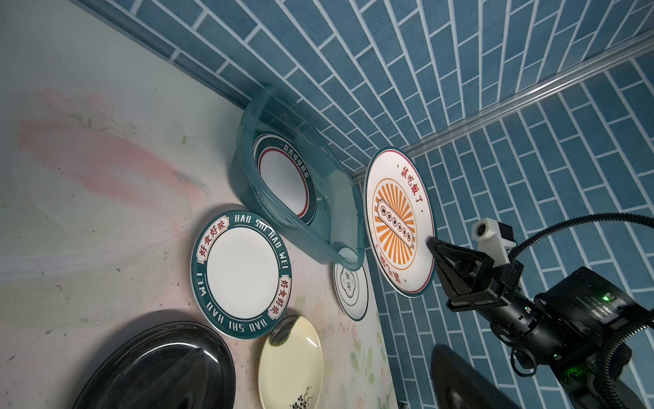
I need to know which of the cream plate at (290,365) and the black plate at (159,368) is farther from the camera.
Answer:
The cream plate
Going by depth from the camera, is the thin-lined white plate at (350,286) the nearer one relative to the lettered plate at (242,271)? Return a boolean.
Answer:
False
What is the distance between the camera and the bench at (89,177)?
Answer:
24.1 centimeters
In terms of depth, which comes first from the camera: pixel (408,102) or the red-ringed plate at (283,177)?
Answer:
The red-ringed plate at (283,177)
Verify: pixel (61,174) has smaller depth from the camera than pixel (154,220). Return a boolean.
Answer:
True
Pick the farther one: the sunburst plate at (398,219) or pixel (549,195).
Answer:
Pixel (549,195)
